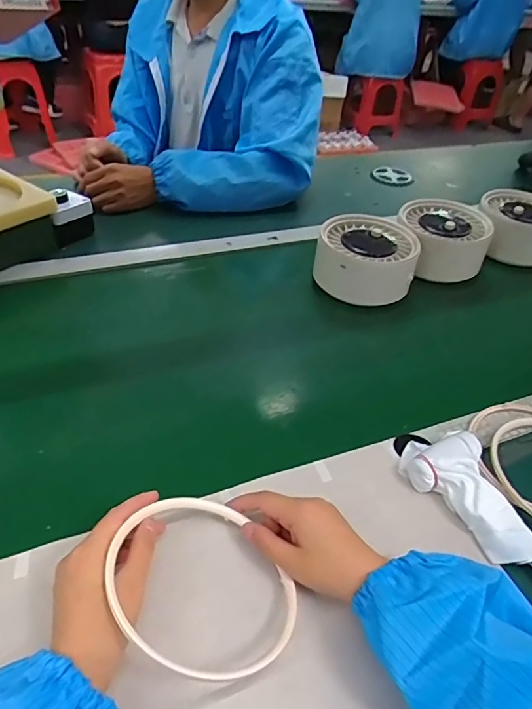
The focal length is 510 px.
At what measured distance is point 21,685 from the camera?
0.282 metres

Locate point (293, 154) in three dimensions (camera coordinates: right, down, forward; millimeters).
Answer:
(47, -340, 862)

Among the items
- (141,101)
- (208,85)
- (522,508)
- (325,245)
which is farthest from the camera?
(141,101)

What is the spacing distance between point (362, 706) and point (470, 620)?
96mm

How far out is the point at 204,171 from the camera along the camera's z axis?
2.763 ft

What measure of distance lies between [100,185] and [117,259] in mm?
148

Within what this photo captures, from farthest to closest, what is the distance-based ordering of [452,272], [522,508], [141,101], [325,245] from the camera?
1. [141,101]
2. [452,272]
3. [325,245]
4. [522,508]

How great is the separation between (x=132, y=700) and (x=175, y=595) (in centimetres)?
7.1

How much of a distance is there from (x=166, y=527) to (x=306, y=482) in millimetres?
137

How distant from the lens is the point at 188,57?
973mm

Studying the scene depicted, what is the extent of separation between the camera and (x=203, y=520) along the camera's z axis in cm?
41.5

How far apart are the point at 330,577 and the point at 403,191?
839 mm

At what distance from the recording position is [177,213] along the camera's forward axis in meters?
0.913

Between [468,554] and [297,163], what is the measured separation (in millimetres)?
676

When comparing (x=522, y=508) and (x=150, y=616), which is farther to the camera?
(x=522, y=508)

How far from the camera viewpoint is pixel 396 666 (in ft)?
1.020

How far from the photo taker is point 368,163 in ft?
3.636

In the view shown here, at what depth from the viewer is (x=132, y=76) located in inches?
42.00

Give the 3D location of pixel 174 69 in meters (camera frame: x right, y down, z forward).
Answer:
(-0.183, -0.570, 1.012)

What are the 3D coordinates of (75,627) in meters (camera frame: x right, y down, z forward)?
(-0.119, 0.170, 0.315)

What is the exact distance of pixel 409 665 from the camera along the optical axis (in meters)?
0.309

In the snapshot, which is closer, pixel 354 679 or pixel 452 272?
pixel 354 679

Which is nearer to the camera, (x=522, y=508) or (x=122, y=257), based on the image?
(x=522, y=508)
